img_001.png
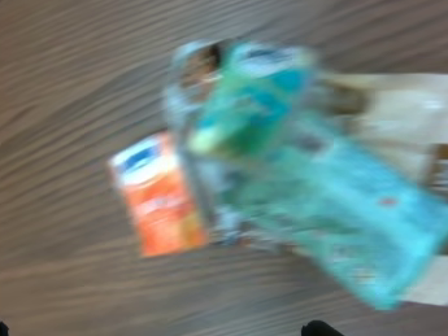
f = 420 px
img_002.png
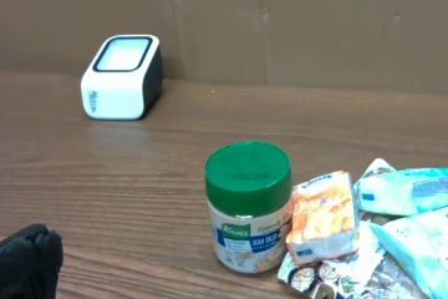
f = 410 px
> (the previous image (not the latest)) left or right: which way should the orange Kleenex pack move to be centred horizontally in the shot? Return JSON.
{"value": "right"}
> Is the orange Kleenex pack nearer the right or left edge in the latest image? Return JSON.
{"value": "right"}
